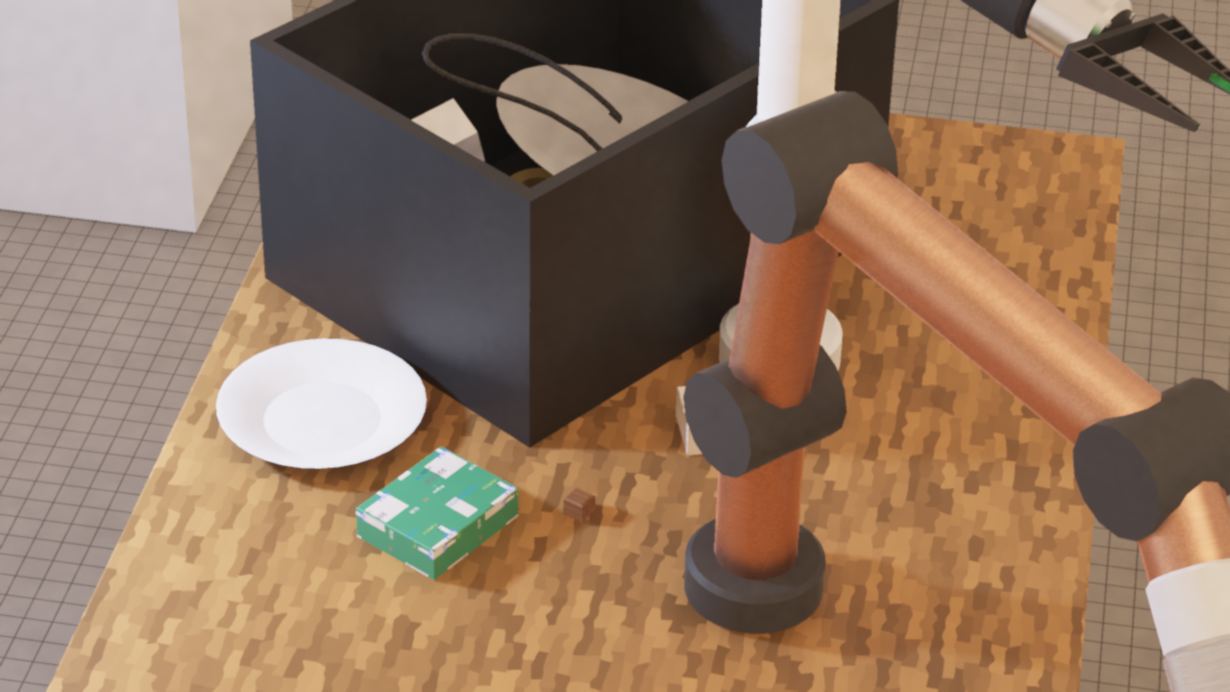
Range to the box seen at x=437, y=512? Report lengths in centimeters. Tell me briefly.
=> Depth: 212 centimeters.
Range to pixel x=442, y=389? Report lengths in centimeters. Tell me briefly.
=> Depth: 228 centimeters.
Range to the plate seen at x=321, y=403? Report lengths in centimeters. Tell me briefly.
=> Depth: 226 centimeters.
Range to the block seen at x=578, y=505? Report lengths in centimeters. Tell me briefly.
=> Depth: 215 centimeters.
Range to pixel x=655, y=90? Report lengths in centimeters. Tell me briefly.
=> Depth: 251 centimeters.
